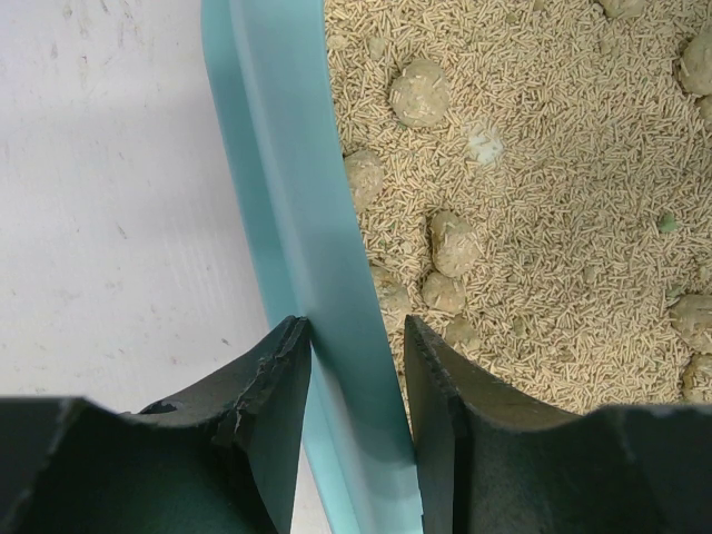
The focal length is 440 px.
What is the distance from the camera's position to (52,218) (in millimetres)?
250

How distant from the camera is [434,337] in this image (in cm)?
11.9

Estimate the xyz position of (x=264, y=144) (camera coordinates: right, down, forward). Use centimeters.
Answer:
(-2.4, -3.3, 11.3)

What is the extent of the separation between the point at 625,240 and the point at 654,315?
2.08 inches

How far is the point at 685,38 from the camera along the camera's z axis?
0.820 feet

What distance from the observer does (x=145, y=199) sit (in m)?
0.25

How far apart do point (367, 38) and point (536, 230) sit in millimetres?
146

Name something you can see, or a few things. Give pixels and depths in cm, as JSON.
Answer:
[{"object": "clumps", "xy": [419, 92], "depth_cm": 23.1}]

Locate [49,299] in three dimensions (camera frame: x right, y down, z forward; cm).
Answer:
(-18.4, 1.7, 25.9)

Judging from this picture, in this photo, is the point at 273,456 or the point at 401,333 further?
the point at 401,333

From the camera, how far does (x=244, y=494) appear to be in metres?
0.07

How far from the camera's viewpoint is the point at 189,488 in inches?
2.15

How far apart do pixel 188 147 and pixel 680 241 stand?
30.3 cm

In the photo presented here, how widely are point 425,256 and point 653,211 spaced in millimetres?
147

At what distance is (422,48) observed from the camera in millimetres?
236

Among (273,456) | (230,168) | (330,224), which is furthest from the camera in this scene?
(230,168)

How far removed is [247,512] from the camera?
7.3 cm

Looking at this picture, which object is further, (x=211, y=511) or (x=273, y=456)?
(x=273, y=456)
